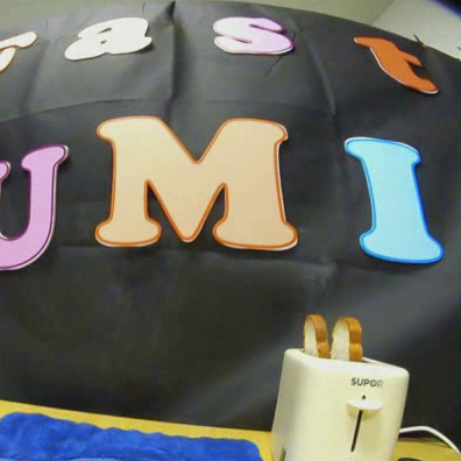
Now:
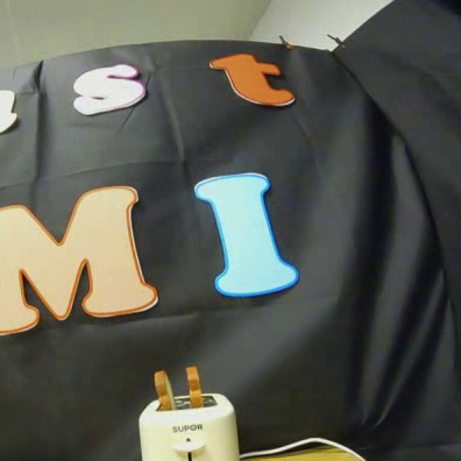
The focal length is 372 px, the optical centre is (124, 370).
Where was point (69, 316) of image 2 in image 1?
[196, 239]
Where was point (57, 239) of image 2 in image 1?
[195, 157]
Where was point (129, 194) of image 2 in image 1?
[278, 131]
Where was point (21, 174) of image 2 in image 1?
[156, 90]
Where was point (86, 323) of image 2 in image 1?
[213, 250]
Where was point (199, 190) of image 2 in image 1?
[350, 145]
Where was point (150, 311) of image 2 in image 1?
[287, 252]
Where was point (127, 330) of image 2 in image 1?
[257, 267]
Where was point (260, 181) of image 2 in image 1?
[410, 152]
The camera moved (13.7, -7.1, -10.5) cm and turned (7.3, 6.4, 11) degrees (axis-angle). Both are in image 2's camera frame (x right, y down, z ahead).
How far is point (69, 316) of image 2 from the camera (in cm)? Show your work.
Match in image 1: (196, 239)
Lens distortion: too large to triangulate
Depth ≈ 81.6 cm
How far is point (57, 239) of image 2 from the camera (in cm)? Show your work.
Match in image 1: (195, 157)
Lens distortion: too large to triangulate
Depth ≈ 81.6 cm
